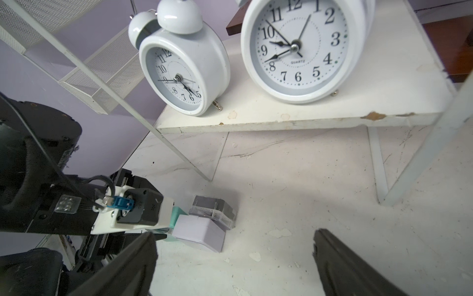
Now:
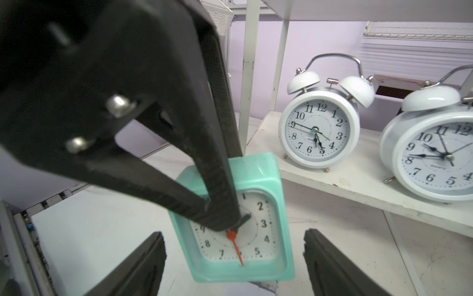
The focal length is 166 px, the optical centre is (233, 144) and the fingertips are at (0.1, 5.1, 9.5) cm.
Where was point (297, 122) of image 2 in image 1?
[166, 77]
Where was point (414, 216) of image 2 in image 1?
[292, 126]
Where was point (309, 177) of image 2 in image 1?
[201, 125]
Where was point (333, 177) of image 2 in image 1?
[224, 114]
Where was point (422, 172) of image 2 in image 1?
[288, 74]
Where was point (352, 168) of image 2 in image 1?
[249, 92]
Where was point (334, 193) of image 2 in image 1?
[225, 130]
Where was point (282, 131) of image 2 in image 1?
[158, 93]
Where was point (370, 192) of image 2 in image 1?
[251, 117]
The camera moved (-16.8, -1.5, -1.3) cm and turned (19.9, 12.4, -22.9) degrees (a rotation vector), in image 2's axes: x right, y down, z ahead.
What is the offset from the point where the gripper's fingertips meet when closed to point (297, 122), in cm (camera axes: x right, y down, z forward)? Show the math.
In image 1: (166, 77)
Lens distortion: small
With the camera's turn undone = (166, 77) rotated by (-19.9, -12.4, 22.9) degrees = (151, 106)
Disparity in x = 151 - 297 = -146 px
Pixels from centre = 151 - 233 = -82 px
Depth = (focal length · move right - pixels from centre · move ahead) / disparity = (166 · (-16.8) - (-82) · (-1.3)) / (-146) = (-2788.8 - 106.6) / (-146) = -2895.4 / (-146) = 19.8 cm
Right of the camera ≈ 7.7 cm
Down from the camera ≈ -2.4 cm
From the fingertips = (right, down, depth) - fingertips = (7.7, -2.4, 19.8) - (0.1, 5.1, 9.5) = (7.6, -7.5, 10.3) cm
Between the fingers? no
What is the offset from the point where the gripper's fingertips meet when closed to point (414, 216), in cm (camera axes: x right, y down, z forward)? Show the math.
In image 1: (292, 126)
Lens distortion: small
With the camera's turn undone = (292, 126) rotated by (-19.9, -12.4, 22.9) degrees = (247, 200)
Disparity in x = 247 - 414 = -167 px
Pixels from centre = 247 - 233 = 14 px
Depth = (focal length · move right - pixels from centre · move ahead) / disparity = (166 · (-16.8) - 14 · (-1.3)) / (-167) = (-2788.8 - (-18.2)) / (-167) = -2770.6 / (-167) = 16.6 cm
Right of the camera ≈ 18.2 cm
Down from the camera ≈ 6.7 cm
From the fingertips = (right, down, depth) - fingertips = (18.2, 6.7, 16.6) - (0.1, 5.1, 9.5) = (18.1, 1.6, 7.1) cm
Between the fingers? no
